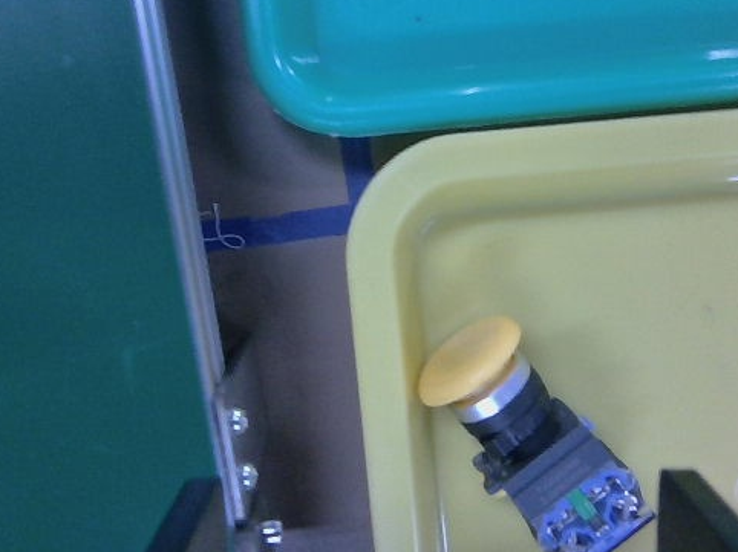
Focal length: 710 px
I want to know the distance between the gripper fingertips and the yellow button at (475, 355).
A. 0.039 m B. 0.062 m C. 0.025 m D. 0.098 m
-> B.
